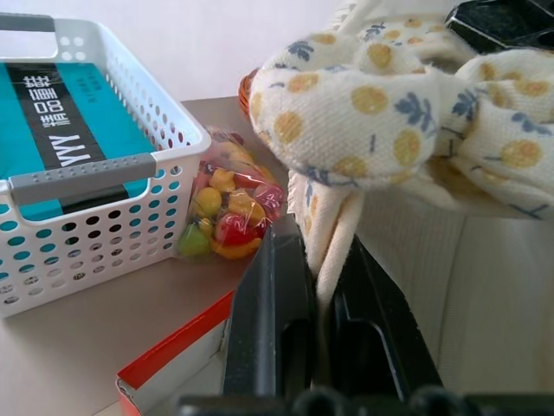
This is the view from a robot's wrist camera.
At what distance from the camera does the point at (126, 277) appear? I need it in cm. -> About 30.0 cm from the camera.
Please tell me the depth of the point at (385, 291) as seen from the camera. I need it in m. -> Depth: 0.062 m.
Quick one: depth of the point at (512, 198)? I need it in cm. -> About 6.1 cm.
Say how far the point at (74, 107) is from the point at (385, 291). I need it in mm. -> 357 mm or so.
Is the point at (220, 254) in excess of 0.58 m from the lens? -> No.
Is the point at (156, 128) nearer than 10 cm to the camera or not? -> No.
